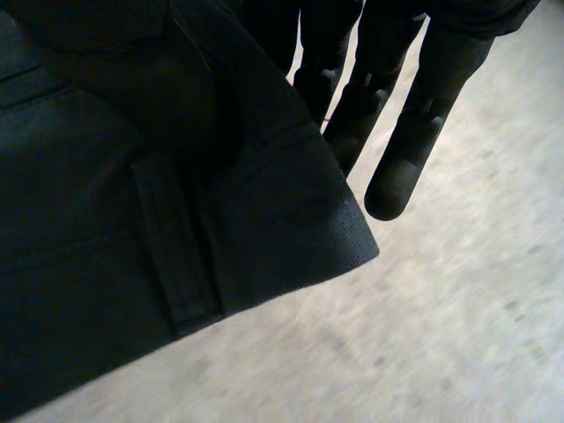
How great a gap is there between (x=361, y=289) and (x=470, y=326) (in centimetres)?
18.2

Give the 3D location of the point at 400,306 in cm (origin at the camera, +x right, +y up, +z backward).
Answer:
(19.0, -15.3, -54.2)

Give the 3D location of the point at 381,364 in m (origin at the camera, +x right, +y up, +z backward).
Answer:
(0.150, -0.228, -0.505)

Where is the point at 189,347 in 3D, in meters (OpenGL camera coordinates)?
(-0.123, -0.191, -0.475)

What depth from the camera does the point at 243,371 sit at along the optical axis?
18.61 inches

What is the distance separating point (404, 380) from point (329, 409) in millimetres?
119

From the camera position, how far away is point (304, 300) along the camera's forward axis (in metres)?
0.526

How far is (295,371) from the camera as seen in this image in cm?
48.4

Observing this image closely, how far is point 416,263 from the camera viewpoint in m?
0.572

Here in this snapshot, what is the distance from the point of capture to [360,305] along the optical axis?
1.752 feet

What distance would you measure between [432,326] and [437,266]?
0.323 feet

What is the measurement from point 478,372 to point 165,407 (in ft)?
1.490

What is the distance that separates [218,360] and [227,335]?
35mm

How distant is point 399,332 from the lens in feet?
1.727

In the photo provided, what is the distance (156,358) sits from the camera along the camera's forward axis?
463mm

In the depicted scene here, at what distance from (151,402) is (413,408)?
36.0 cm

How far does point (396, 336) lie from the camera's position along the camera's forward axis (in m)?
0.524

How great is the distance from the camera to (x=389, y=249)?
577 millimetres
